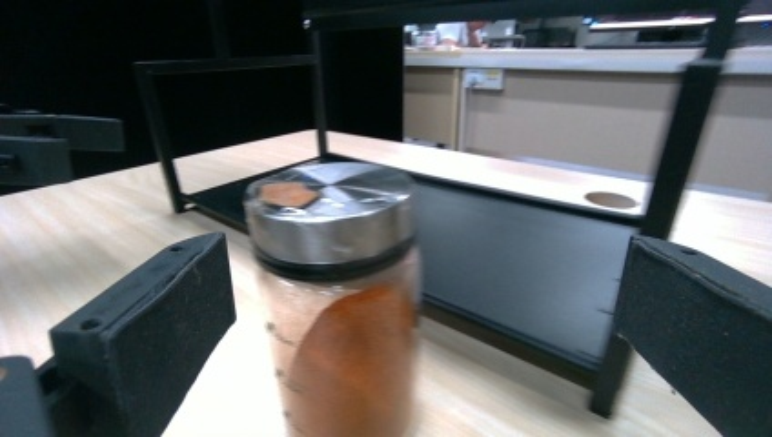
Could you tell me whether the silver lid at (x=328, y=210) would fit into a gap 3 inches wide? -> Yes
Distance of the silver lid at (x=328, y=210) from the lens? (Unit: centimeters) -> ~6.0 centimeters
